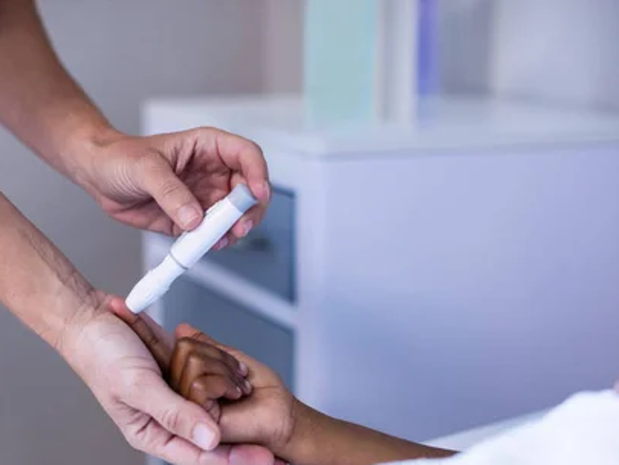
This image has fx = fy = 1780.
Estimate the camera's range to the white plastic pen device located at (191, 248). [feet]
about 3.7 feet

in the picture how much farther away the spot at (382, 9) is than the spot at (343, 439)
[feet]
about 1.4 feet

Is the camera more than 3 feet away from the spot at (440, 136)? Reply YES or NO.
YES

